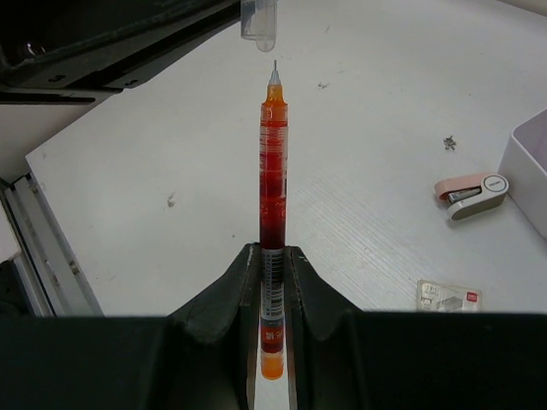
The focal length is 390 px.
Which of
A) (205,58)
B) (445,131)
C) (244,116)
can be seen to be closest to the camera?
(445,131)

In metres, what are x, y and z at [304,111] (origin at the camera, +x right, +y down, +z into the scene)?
(0.043, -0.130, 0.542)

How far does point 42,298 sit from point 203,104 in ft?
1.147

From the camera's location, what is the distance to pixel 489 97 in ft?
1.584

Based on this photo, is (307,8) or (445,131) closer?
(445,131)

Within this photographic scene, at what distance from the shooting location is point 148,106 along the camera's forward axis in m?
0.634

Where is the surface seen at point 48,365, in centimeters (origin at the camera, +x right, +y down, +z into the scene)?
(-1.8, 1.3, 3.2)

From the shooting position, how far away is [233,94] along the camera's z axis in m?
0.600

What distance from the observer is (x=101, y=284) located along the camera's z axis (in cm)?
47.1

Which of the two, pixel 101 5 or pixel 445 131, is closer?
pixel 101 5

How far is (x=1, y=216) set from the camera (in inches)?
22.78

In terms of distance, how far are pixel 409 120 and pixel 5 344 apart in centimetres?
51.3

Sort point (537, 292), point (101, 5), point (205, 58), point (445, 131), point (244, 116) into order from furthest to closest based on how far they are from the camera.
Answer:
point (205, 58)
point (244, 116)
point (445, 131)
point (537, 292)
point (101, 5)

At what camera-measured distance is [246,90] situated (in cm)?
59.6

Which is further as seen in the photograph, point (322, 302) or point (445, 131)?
point (445, 131)

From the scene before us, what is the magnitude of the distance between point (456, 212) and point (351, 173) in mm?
128

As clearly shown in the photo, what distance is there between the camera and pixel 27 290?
1.637ft

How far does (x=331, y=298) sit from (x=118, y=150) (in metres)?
0.572

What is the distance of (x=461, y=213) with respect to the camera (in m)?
0.397

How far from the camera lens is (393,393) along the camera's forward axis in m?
0.030

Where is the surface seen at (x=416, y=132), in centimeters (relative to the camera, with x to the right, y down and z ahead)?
(17.7, -9.0, 48.0)

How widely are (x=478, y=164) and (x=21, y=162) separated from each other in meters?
0.717

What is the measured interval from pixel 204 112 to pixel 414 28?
34.4 cm
